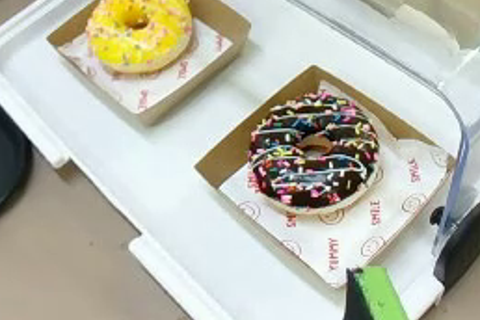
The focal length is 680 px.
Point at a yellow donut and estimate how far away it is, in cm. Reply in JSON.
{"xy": [142, 23], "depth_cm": 58.4}
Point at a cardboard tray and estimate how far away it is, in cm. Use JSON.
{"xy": [209, 8], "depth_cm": 59.6}
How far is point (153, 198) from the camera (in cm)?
51.4
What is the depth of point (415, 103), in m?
0.50
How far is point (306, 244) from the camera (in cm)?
44.7
